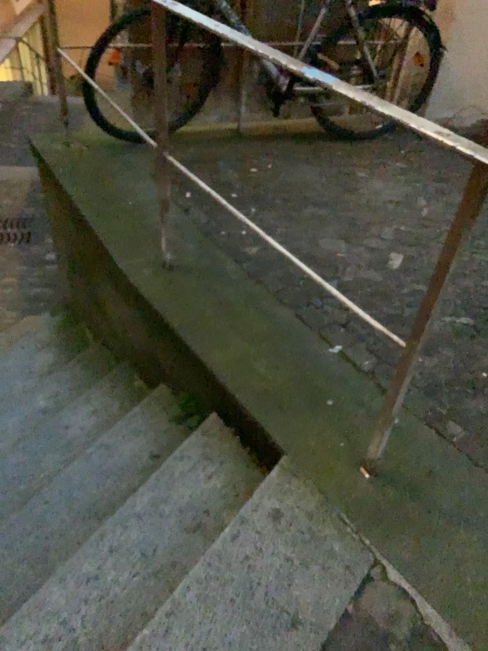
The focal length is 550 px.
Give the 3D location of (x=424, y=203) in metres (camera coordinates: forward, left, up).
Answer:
(2.57, -0.86, 0.54)

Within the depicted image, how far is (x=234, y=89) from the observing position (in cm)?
287

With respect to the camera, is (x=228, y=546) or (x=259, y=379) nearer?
(x=228, y=546)

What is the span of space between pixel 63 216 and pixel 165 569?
1.96 m

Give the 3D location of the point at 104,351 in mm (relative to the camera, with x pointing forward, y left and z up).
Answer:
(2793, 710, -165)

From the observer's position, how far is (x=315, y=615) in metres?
1.19

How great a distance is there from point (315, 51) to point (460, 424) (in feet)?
6.38

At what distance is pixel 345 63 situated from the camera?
2.69 m

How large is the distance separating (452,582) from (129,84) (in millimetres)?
2281

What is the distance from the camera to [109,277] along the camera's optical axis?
2.44 metres

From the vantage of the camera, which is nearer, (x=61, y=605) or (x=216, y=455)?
(x=61, y=605)

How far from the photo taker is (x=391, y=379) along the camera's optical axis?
1262 mm

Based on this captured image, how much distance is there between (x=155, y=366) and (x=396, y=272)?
1.06 meters

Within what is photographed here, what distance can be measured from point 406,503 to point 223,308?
2.92 ft

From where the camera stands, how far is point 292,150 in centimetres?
292

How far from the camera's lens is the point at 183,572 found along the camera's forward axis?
4.41ft

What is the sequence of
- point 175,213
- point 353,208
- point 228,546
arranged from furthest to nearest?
point 353,208
point 175,213
point 228,546

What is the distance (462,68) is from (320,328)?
195cm

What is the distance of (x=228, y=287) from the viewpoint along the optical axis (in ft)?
6.66

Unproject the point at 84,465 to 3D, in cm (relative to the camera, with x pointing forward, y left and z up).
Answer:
(188, 55, -51)

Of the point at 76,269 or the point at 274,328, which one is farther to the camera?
the point at 76,269

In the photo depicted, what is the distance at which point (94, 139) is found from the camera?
2.85 m

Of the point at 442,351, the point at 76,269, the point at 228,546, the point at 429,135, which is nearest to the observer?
the point at 429,135
